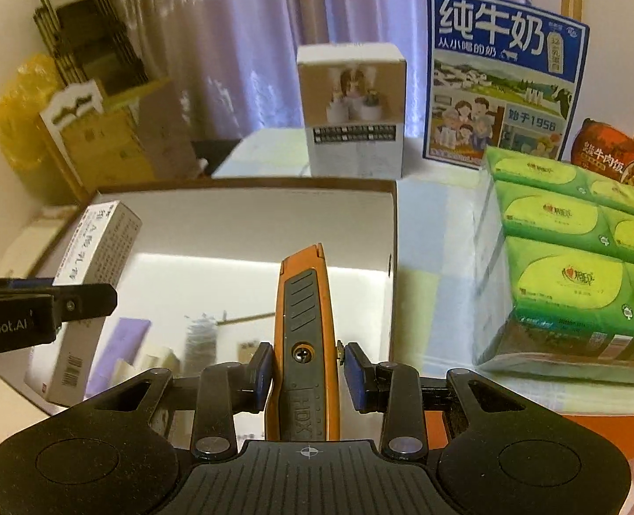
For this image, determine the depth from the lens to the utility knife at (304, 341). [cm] 13.7 cm.
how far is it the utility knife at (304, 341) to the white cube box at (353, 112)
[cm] 34.2 cm.
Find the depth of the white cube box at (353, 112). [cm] 39.3 cm.
